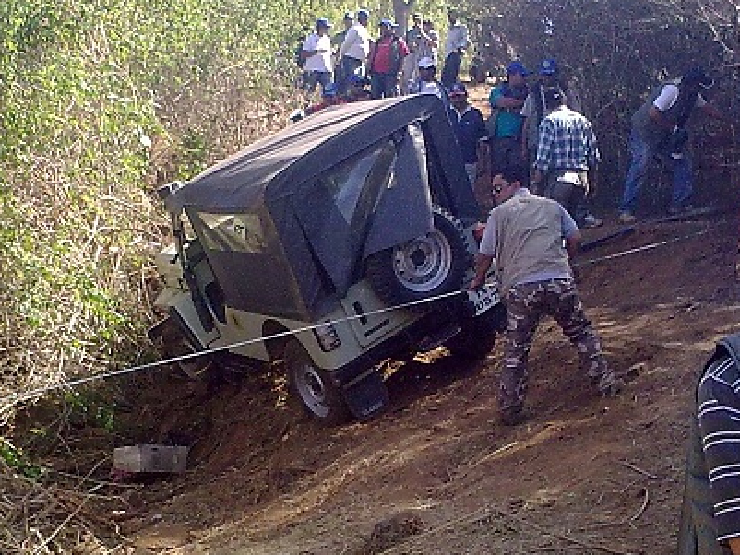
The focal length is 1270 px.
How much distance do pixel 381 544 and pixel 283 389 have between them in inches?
138

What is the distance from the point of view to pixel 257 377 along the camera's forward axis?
10189mm

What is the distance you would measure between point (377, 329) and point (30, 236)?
2.64 meters

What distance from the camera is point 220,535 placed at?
771 centimetres

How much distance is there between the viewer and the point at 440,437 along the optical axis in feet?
27.0

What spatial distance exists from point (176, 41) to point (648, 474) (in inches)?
297

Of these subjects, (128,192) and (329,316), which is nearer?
(329,316)

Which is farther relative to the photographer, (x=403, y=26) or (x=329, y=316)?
(x=403, y=26)

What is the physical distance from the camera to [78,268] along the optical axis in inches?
379

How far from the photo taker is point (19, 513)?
7.61m

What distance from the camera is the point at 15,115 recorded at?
9105mm

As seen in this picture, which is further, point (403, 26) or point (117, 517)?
point (403, 26)

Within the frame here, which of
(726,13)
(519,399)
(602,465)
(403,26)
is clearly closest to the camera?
(602,465)

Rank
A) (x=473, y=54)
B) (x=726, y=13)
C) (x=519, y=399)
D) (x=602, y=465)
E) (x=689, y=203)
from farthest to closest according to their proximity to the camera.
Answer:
1. (x=473, y=54)
2. (x=689, y=203)
3. (x=726, y=13)
4. (x=519, y=399)
5. (x=602, y=465)

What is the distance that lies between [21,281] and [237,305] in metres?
1.55

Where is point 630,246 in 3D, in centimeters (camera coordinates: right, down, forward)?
(249, -29, 1226)

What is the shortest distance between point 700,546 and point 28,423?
25.0 feet

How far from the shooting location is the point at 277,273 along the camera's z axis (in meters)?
8.48

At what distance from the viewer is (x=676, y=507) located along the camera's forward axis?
5.89 m

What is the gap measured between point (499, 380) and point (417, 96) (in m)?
2.10

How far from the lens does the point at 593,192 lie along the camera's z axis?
565 inches

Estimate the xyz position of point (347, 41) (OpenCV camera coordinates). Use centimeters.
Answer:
(-34, -359, 1976)

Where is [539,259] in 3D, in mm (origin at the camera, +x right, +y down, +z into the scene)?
(1035, -109, 7803)
